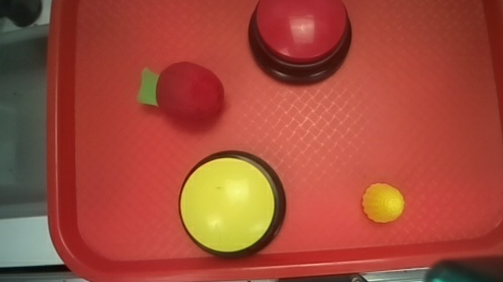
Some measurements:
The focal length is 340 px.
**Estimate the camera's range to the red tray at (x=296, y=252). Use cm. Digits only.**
27.4

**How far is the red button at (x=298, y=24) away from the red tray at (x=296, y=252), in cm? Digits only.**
17.7

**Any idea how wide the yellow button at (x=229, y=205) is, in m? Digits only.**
0.070

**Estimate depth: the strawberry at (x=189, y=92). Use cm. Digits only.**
23.1

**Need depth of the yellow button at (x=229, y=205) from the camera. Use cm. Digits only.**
24.2

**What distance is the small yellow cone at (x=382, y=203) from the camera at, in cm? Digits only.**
24.5

